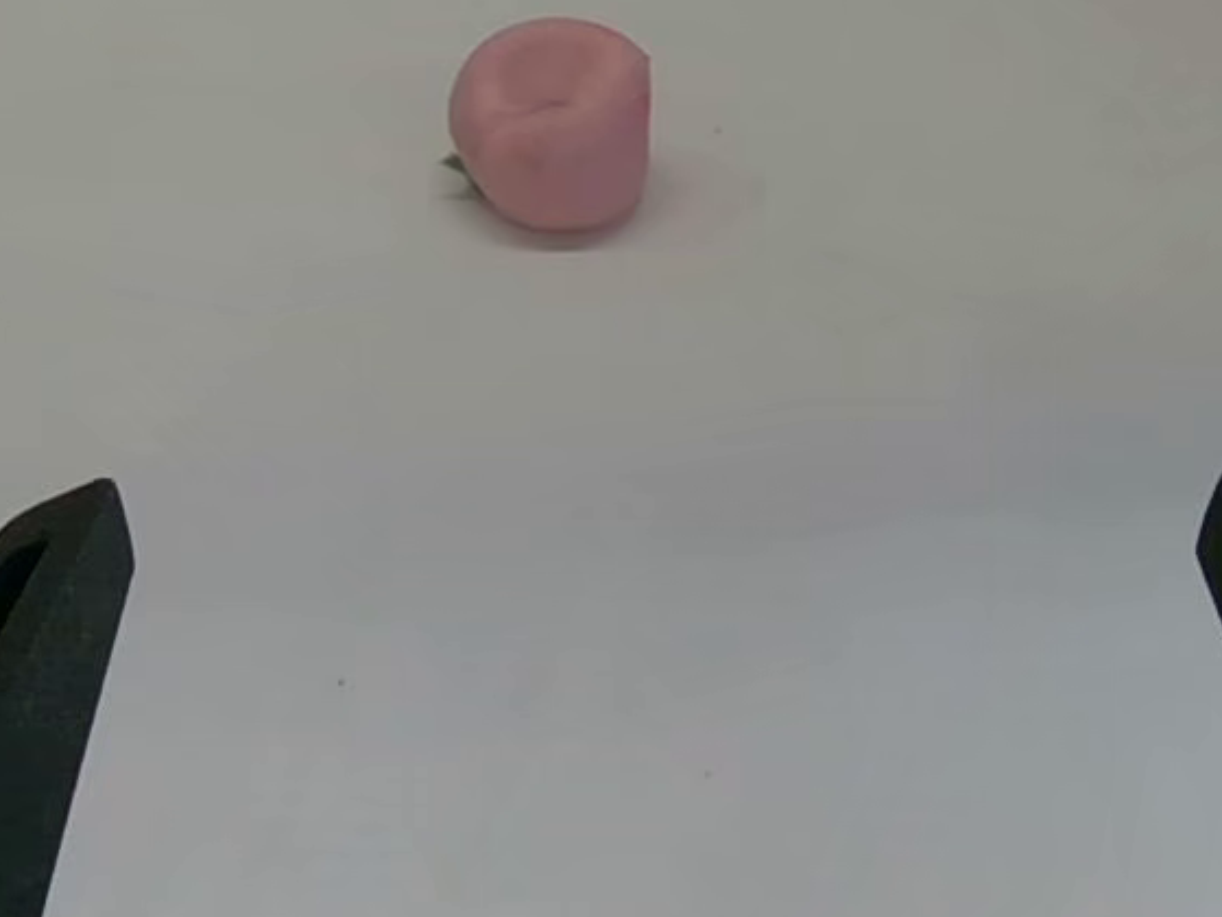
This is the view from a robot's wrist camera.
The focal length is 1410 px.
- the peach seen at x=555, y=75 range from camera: 42.1 cm
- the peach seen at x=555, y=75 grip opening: 5.8 cm
